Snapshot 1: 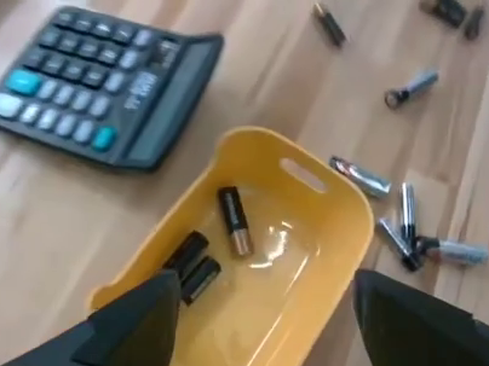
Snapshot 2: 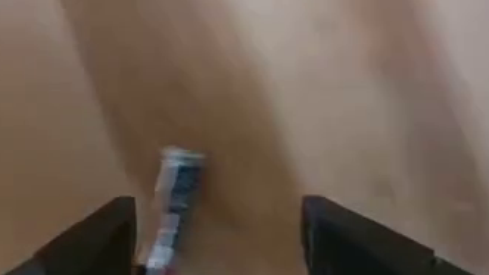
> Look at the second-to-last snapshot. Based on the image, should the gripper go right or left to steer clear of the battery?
left
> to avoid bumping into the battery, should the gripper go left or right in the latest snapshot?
right
